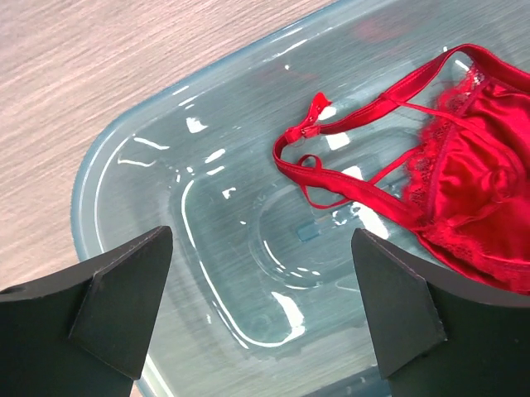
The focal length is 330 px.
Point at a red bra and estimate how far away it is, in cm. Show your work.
Location: (464, 206)
Endpoints: (399, 224), (480, 47)
Apparent span = √((480 − 399)² + (224 − 47)²) = 195 px
Actual span ≈ 13.9 cm
Depth = focal length × actual span ÷ apparent span = 330 × 13.9 ÷ 195 = 23.5 cm
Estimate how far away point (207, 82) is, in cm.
27.4
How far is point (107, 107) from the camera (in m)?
0.279
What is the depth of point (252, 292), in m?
0.277
